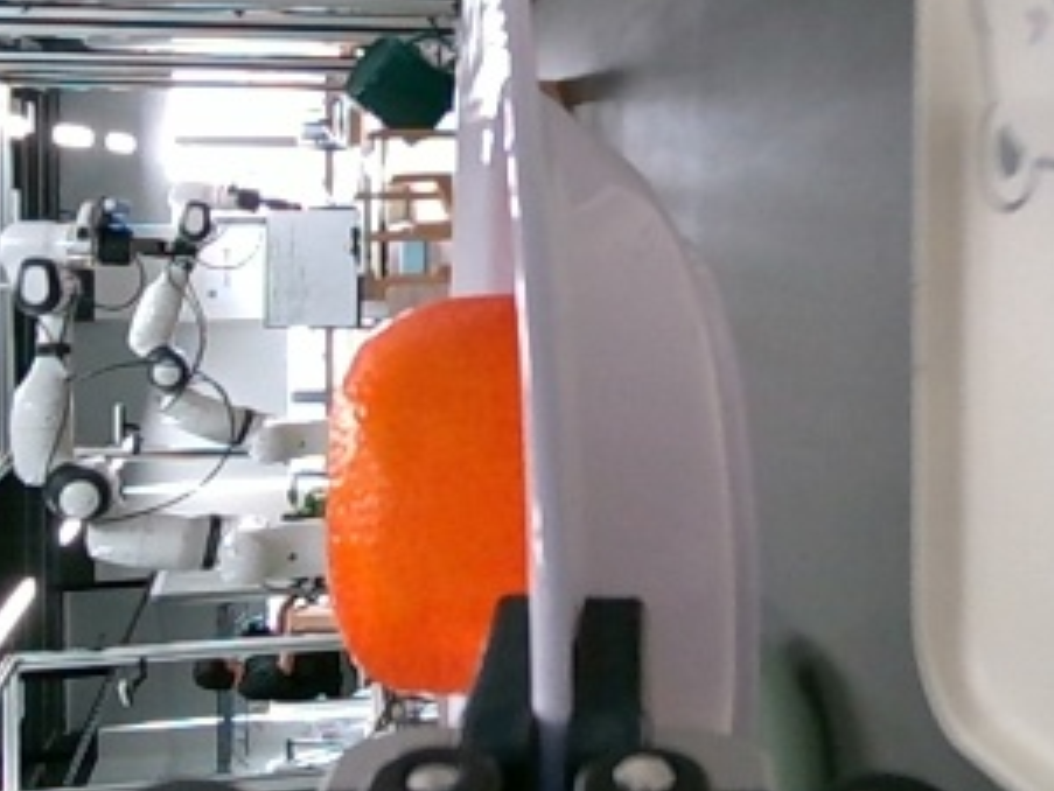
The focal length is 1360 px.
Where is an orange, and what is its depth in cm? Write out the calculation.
Location: (425, 414)
Endpoints: (417, 304), (433, 689)
Size in pixels = √((433 − 417)² + (689 − 304)²) = 385 px
Physical size ≈ 5.8 cm
Distance from the camera = focal length × physical size / size in pixels = 1360 × 5.8 / 385 = 20.5 cm
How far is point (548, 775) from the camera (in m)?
0.131
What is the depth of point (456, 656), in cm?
19.1
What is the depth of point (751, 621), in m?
0.168
